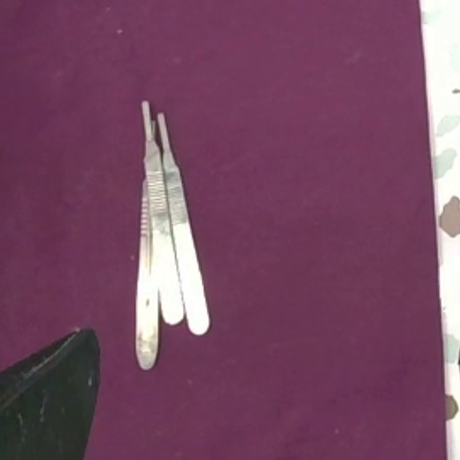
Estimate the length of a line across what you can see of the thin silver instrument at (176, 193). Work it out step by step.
Physical span ≈ 12.3 cm
Edges: (163, 114), (200, 333)
Apparent span = √((200 − 163)² + (333 − 114)²) = 222 px
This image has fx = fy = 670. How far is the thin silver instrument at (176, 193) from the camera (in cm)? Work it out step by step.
Depth = focal length × physical span ÷ apparent span = 670 × 12.3 ÷ 222 = 37.1 cm
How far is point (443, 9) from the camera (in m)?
0.353
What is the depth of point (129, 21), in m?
0.384
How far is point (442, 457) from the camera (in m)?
0.313
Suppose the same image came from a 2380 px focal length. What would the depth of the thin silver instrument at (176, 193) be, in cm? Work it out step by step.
Depth = focal length × physical span ÷ apparent span = 2380 × 12.3 ÷ 222 = 131.9 cm
